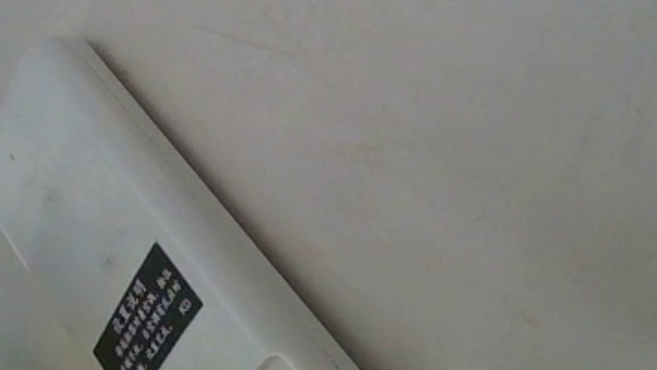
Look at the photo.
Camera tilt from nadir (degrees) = 36
